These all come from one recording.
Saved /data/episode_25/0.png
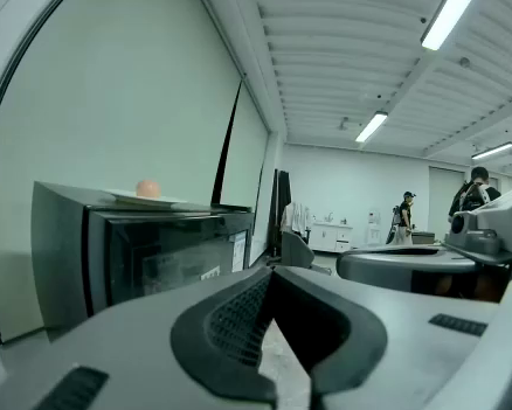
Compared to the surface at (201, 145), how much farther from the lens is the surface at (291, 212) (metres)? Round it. 1.9 metres
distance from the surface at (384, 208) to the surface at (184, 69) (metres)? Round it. 5.1 metres
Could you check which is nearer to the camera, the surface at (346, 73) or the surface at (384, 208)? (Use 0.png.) The surface at (346, 73)
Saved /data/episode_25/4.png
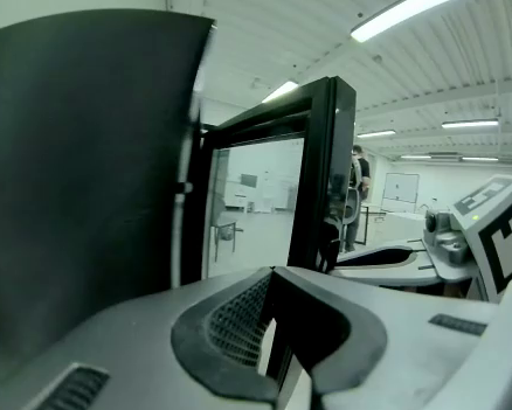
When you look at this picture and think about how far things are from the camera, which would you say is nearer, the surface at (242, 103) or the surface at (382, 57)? The surface at (382, 57)
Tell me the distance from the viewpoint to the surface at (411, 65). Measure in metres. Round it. 1.6 metres
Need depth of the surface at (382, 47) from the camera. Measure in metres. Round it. 1.5 metres
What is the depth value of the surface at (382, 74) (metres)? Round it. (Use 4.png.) 2.1 metres
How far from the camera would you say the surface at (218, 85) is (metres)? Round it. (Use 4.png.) 3.8 metres
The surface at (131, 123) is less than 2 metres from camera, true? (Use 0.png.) Yep
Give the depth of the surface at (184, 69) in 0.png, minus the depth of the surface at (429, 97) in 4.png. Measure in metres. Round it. -1.0 metres
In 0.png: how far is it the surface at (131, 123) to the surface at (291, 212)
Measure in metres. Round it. 3.0 metres
